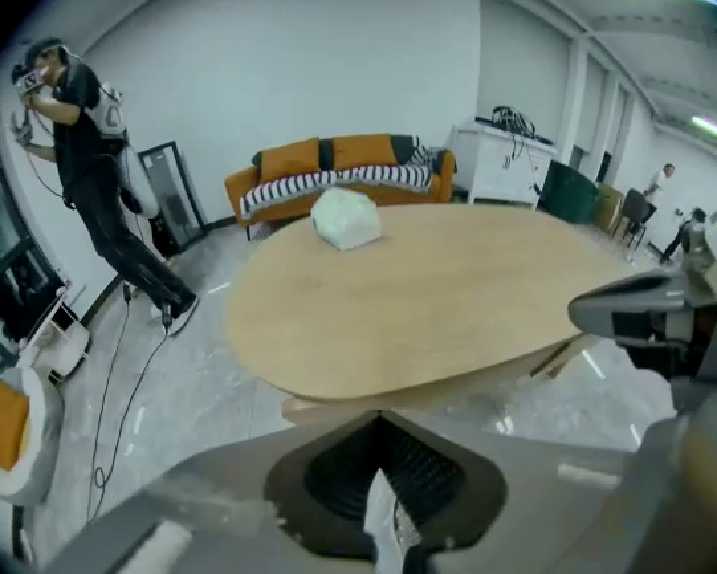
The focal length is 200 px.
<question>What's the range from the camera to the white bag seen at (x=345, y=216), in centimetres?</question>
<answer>35.2 centimetres</answer>
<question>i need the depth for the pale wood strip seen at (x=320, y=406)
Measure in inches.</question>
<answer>7.3 inches</answer>
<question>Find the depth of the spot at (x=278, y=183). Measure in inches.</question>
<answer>54.5 inches</answer>
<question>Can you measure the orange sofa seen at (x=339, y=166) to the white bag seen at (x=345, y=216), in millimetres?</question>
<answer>1459 millimetres</answer>
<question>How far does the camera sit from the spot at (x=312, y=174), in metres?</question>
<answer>1.454 metres</answer>
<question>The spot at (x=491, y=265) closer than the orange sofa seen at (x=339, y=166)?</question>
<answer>Yes</answer>
